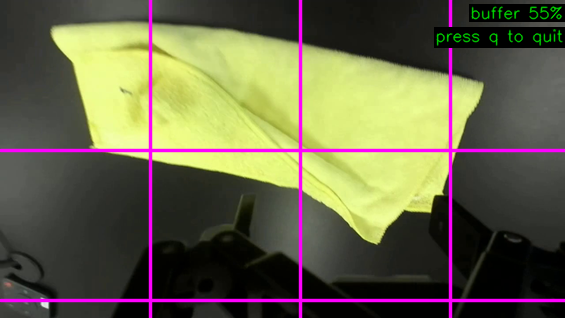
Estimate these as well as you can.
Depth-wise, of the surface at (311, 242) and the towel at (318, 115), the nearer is the towel at (318, 115).
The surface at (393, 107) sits 26.8 centimetres from the camera.
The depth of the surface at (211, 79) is 29.6 centimetres.
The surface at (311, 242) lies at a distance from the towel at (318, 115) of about 15.1 centimetres.
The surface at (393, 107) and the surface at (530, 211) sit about 16.1 centimetres from each other.
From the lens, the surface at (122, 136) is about 34.4 centimetres away.
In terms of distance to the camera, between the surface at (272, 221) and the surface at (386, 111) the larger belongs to the surface at (272, 221).
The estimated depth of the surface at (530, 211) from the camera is 29.3 centimetres.
